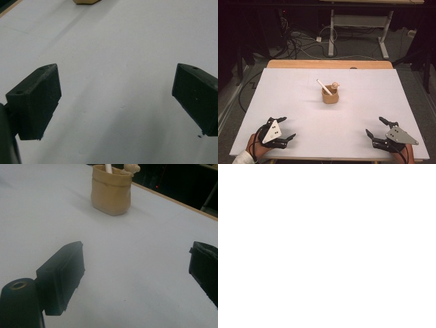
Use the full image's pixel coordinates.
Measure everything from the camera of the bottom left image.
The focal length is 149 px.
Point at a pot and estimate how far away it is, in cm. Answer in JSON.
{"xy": [111, 189], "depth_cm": 27.0}
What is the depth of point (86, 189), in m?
0.386
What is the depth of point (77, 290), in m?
0.155
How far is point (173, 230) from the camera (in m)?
0.308
